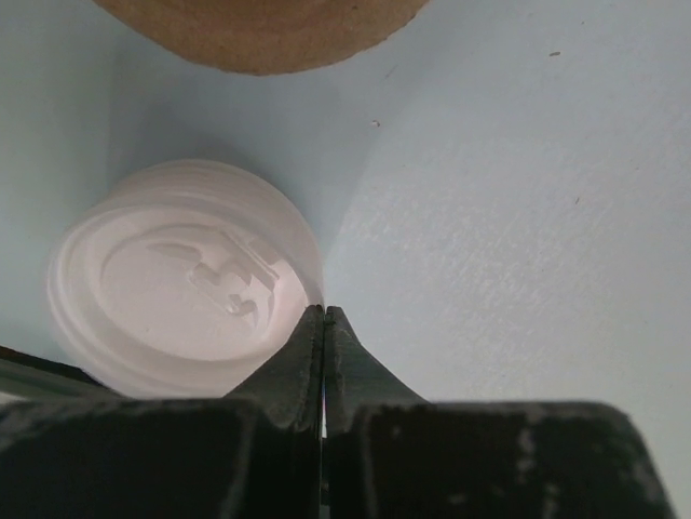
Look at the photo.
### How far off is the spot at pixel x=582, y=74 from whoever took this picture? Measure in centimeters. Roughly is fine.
15

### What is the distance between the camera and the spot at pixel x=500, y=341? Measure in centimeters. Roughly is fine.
22

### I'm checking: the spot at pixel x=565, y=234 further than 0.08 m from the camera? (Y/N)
Y

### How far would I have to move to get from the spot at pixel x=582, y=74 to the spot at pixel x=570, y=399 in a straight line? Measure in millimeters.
162

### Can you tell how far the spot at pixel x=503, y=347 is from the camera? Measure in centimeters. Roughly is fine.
22

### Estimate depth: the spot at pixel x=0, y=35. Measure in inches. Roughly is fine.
6

